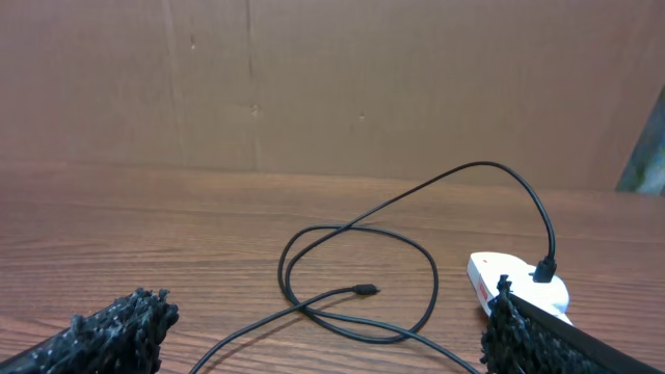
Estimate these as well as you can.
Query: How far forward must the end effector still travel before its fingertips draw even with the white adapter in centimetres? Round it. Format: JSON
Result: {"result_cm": 22}
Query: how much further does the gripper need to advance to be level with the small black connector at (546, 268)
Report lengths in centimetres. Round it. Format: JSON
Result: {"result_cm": 16}
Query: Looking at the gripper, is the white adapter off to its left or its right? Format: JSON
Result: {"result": "right"}
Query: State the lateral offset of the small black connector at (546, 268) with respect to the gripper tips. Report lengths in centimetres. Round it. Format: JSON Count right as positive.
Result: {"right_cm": 19}
